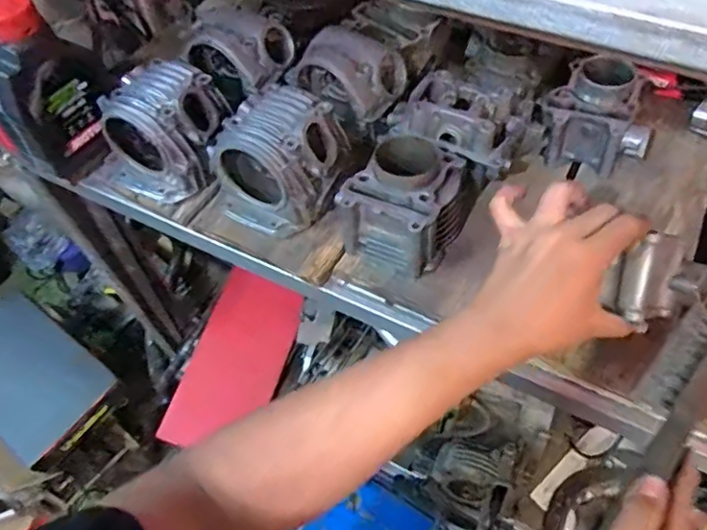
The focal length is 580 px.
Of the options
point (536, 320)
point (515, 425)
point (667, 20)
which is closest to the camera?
point (667, 20)

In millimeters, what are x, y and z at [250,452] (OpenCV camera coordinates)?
(-69, 128, 403)

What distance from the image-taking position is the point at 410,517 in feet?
3.190

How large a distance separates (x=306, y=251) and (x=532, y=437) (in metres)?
0.480

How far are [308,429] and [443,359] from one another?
106mm

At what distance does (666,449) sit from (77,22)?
0.978m

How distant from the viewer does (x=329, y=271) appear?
61.3 centimetres

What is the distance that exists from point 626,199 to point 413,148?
25.9 cm

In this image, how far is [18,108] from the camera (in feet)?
2.004

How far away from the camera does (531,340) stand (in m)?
0.415

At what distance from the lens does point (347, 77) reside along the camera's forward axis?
637mm

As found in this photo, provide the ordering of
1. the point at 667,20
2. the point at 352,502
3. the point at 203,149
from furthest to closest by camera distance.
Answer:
1. the point at 352,502
2. the point at 203,149
3. the point at 667,20

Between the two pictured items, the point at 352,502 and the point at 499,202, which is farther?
the point at 352,502

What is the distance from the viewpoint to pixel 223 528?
1.267 feet

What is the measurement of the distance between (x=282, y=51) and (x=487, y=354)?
0.501 meters

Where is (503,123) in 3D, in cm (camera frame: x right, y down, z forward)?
(16.8, -15.7, 63.3)

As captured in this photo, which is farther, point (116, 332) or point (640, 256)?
point (116, 332)

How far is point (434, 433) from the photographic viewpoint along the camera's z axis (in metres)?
0.929

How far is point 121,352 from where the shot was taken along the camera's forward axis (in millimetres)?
1633

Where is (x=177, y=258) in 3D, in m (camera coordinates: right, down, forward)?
(-0.354, -0.013, 1.203)

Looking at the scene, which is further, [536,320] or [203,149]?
[203,149]

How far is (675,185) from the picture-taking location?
648 mm

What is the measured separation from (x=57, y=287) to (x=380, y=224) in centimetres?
166.7
